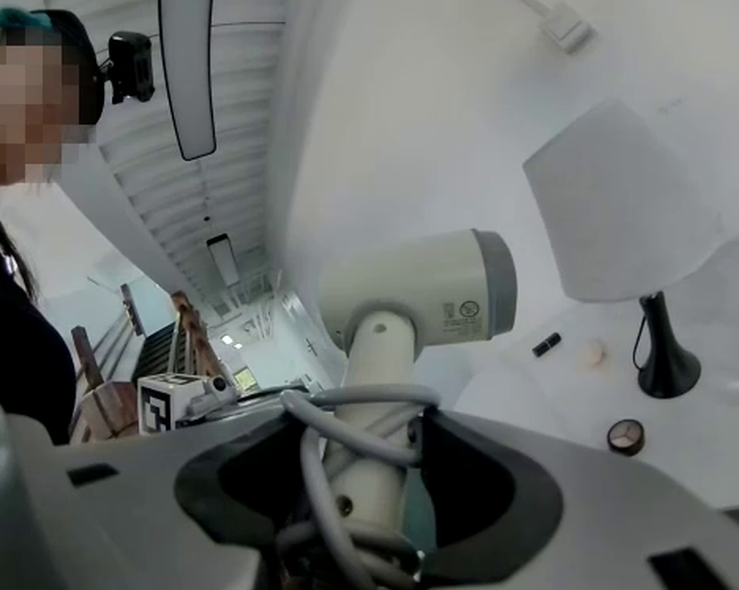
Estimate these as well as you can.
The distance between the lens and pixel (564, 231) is 211 millimetres.
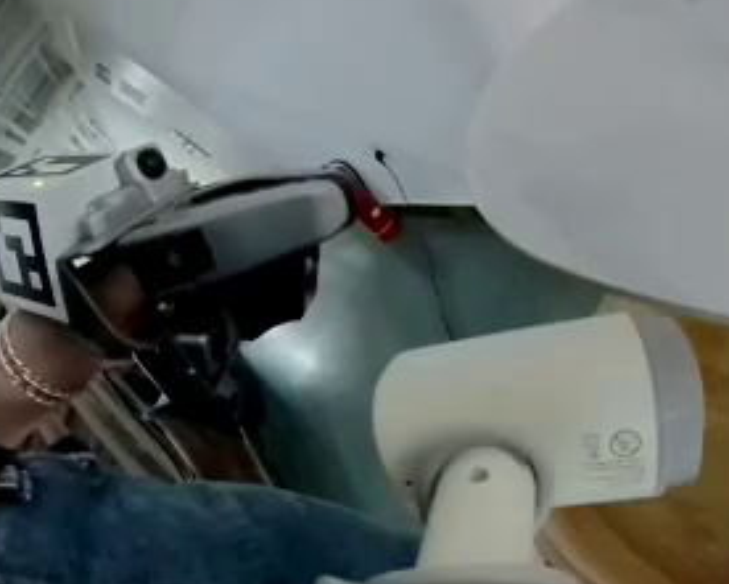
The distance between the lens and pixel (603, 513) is 274 millimetres.
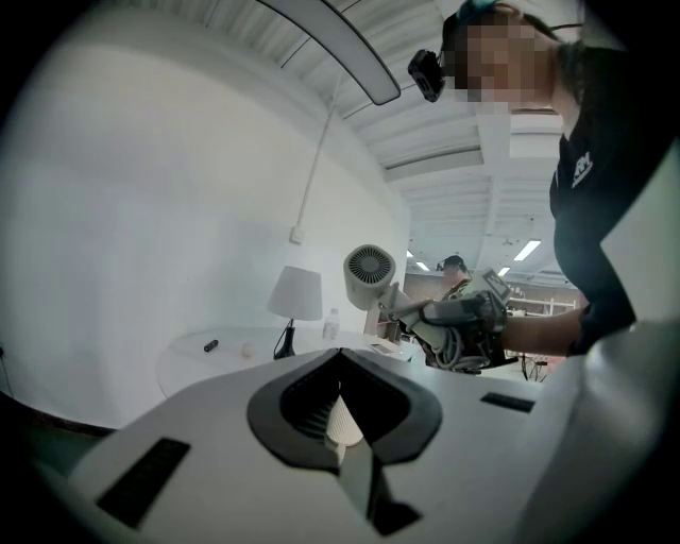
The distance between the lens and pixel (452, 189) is 1885 millimetres.
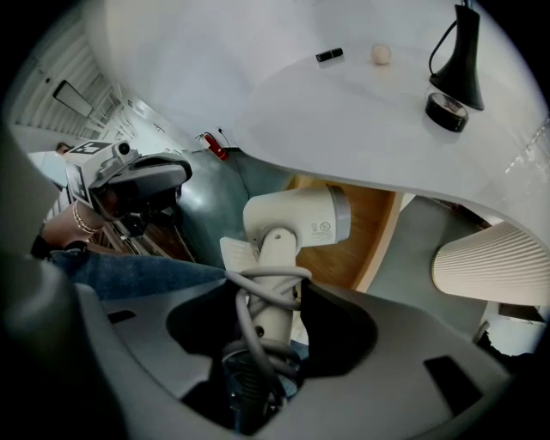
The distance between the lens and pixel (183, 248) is 1307 millimetres.
